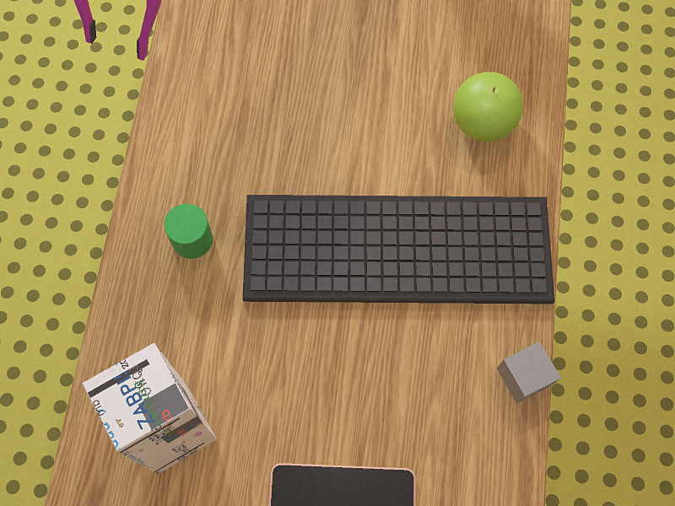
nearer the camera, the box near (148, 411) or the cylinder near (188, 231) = The box
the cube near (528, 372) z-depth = 0.975 m
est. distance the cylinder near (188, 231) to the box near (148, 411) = 0.271 m
